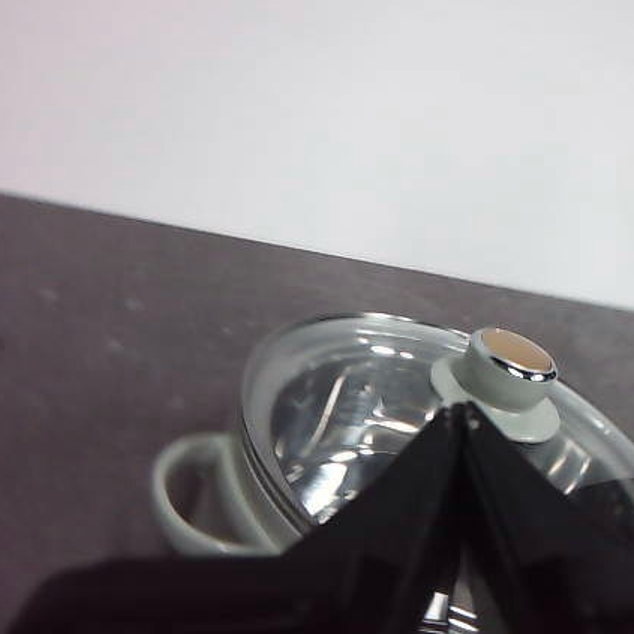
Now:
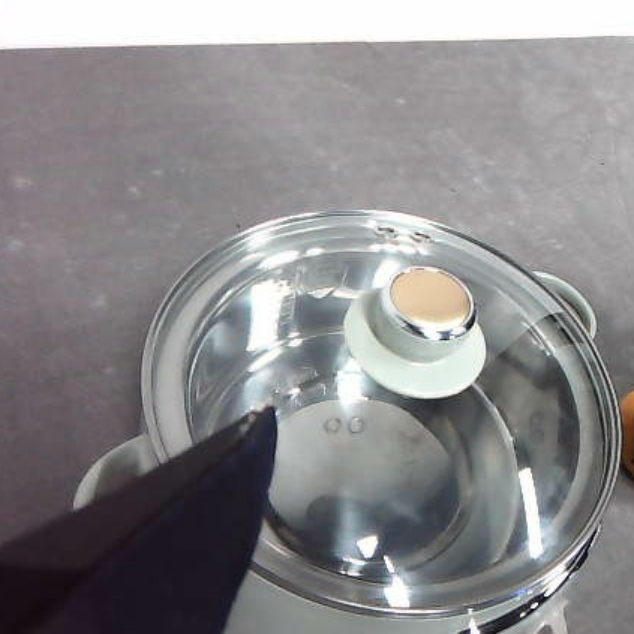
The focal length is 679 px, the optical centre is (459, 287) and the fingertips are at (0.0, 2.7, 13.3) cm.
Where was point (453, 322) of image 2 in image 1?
[533, 370]
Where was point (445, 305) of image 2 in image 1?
[528, 357]
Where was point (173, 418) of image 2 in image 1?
[261, 427]
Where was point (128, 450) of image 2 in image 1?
[210, 449]
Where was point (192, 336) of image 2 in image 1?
[284, 380]
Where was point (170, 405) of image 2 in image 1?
[260, 417]
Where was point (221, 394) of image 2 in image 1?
[297, 468]
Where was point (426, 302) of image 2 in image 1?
[509, 350]
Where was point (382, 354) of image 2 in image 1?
[464, 396]
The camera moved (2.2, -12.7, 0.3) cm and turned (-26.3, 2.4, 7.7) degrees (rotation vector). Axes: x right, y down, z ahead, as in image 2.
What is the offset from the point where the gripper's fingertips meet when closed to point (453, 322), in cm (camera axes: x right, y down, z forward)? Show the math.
In image 1: (533, 370)
Lens distortion: small
Without the rotation = (533, 370) rotated by (26.3, -2.4, -7.7) degrees = (496, 40)
Shift in y = 40 - 322 = -282 px
Pixels from centre = 40 - 287 = -247 px
Depth = (focal length * move down - pixels from centre * move ahead) / shift = (679 * (-12.7) - (-247) * 0.3) / (-282) = (-8623.3 - (-74.1)) / (-282) = -8549.2 / (-282) = 30.3 cm
Right of the camera = (x - centre x) * depth / focal length = (453 - 459) * 30.3 / 679 = -0.3 cm
Down from the camera = (y - centre y) * depth / focal length = (322 - 287) * 30.3 / 679 = 1.6 cm
From the fingertips = (right, down, depth) - fingertips = (-0.3, 1.6, 30.3) - (0.0, 2.7, 13.3) = (-0.3, -1.1, 17.0) cm
Would the fingertips close on that exact spot? no
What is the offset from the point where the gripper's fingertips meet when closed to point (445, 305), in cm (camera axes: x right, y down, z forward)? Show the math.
In image 1: (528, 357)
Lens distortion: small
Without the rotation = (528, 357) rotated by (26.3, -2.4, -7.7) degrees = (490, 27)
Shift in y = 27 - 305 = -278 px
Pixels from centre = 27 - 287 = -260 px
Depth = (focal length * move down - pixels from centre * move ahead) / shift = (679 * (-12.7) - (-260) * 0.3) / (-278) = (-8623.3 - (-78)) / (-278) = -8545.3 / (-278) = 30.7 cm
Right of the camera = (x - centre x) * depth / focal length = (445 - 459) * 30.7 / 679 = -0.6 cm
Down from the camera = (y - centre y) * depth / focal length = (305 - 287) * 30.7 / 679 = 0.8 cm
From the fingertips = (right, down, depth) - fingertips = (-0.6, 0.8, 30.7) - (0.0, 2.7, 13.3) = (-0.6, -1.9, 17.4) cm
Would the fingertips close on that exact spot? no
